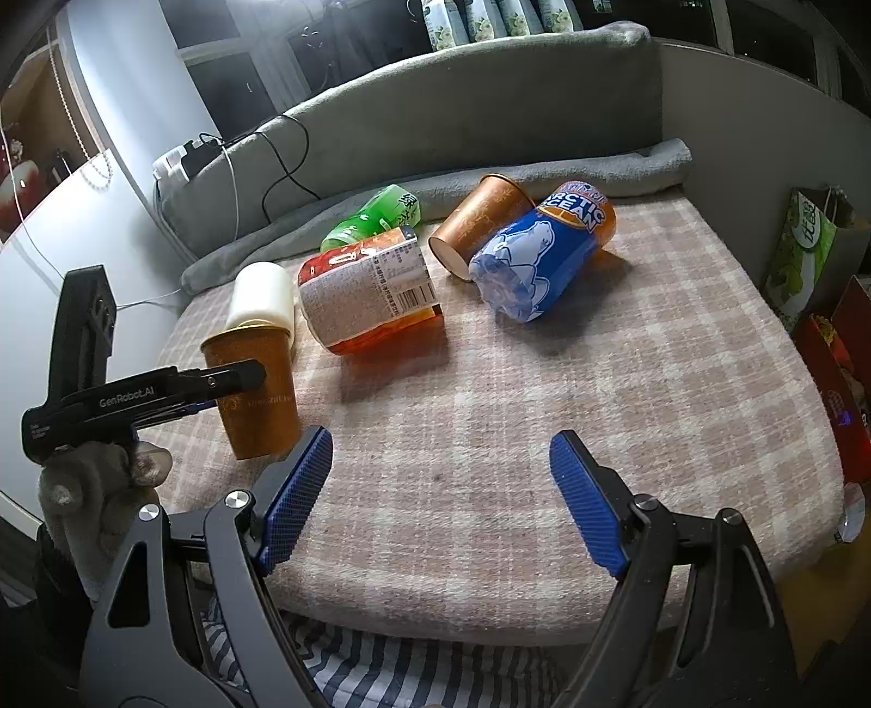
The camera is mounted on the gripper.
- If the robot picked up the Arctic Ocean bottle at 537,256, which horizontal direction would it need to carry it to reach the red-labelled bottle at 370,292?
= left
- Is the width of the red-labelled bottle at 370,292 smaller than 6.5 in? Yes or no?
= Yes
